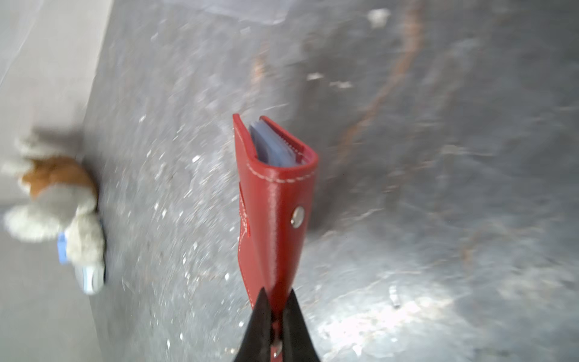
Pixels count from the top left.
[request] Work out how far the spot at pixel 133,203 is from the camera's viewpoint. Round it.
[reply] 0.36 m.
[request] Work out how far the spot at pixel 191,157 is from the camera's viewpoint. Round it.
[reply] 0.25 m.
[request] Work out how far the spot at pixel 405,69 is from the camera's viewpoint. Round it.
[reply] 0.12 m.
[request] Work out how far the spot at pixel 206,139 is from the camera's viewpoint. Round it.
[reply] 0.23 m.
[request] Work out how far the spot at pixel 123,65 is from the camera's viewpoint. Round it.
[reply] 0.34 m.
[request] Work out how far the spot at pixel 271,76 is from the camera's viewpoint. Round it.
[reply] 0.17 m.
